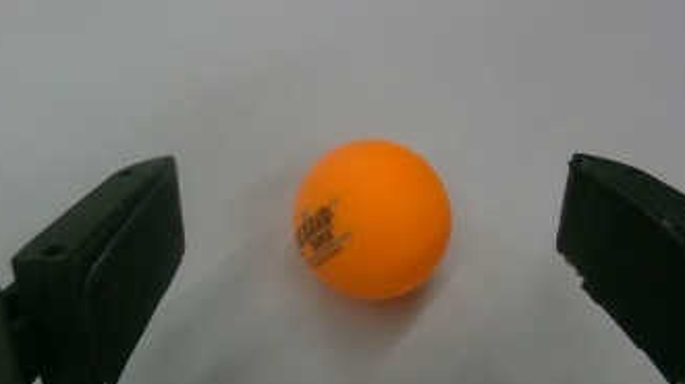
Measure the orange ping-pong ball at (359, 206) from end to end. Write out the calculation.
Real size ≈ 3.7 cm
Edges: (316, 163), (429, 276)
Size in pixels = √((429 − 316)² + (276 − 163)²) = 160 px
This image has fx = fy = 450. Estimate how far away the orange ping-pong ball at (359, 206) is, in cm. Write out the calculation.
Depth = focal length × real size ÷ size in pixels = 450 × 3.7 ÷ 160 = 10.4 cm
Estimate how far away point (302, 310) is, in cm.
11.8
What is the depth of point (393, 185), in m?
0.10
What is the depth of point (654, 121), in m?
0.19
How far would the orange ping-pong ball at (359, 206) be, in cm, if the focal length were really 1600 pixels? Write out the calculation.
Depth = focal length × real size ÷ size in pixels = 1600 × 3.7 ÷ 160 = 37.0 cm
